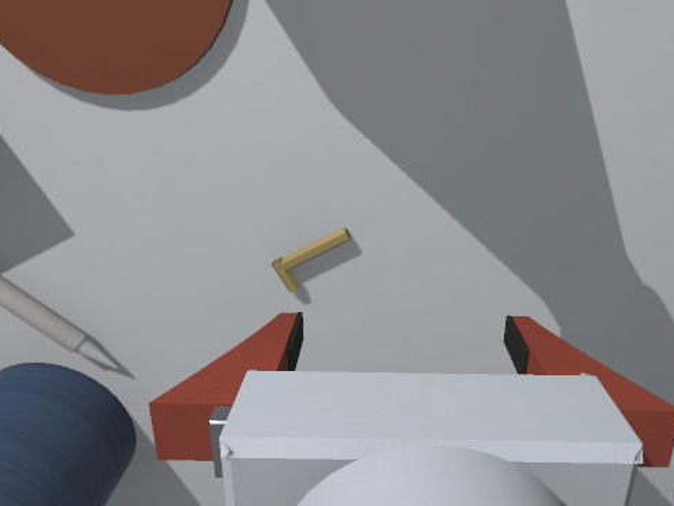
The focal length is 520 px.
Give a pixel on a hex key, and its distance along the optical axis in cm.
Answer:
[306,256], 22.1 cm

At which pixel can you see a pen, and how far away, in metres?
(11,298), 0.238 metres

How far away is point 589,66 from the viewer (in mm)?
187

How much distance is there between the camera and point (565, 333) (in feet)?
0.758

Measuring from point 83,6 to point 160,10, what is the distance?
27 millimetres

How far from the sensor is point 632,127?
0.635 feet

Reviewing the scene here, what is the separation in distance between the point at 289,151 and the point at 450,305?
96 millimetres

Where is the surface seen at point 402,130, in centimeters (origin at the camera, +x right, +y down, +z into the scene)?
(2.6, -4.8, 20.2)

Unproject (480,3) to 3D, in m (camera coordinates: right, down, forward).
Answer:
(0.051, -0.088, 0.182)

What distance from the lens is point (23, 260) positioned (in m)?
0.240

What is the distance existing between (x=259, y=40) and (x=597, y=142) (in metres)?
0.134

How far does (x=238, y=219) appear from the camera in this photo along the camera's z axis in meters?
0.223

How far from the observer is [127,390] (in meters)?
0.264

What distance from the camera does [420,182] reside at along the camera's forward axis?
21.0cm

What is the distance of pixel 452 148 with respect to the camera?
0.203 meters

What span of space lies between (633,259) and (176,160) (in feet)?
0.637
